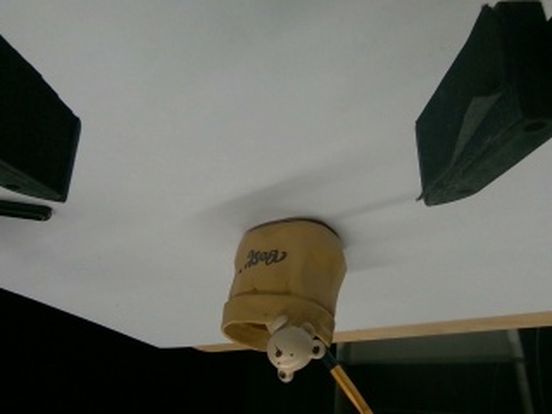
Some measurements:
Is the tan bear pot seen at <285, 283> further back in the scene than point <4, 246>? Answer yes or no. No.
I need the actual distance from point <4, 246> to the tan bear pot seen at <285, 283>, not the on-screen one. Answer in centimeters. About 32.5 cm.
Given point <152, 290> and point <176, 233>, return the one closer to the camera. The closer one is point <176, 233>.
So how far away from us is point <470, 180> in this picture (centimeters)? Estimated at 7.6 cm.
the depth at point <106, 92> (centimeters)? It's roughly 19.9 cm from the lens.
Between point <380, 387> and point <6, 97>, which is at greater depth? Point <380, 387>, it's more distant.
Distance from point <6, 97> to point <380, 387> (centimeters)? 188.0 cm or so.
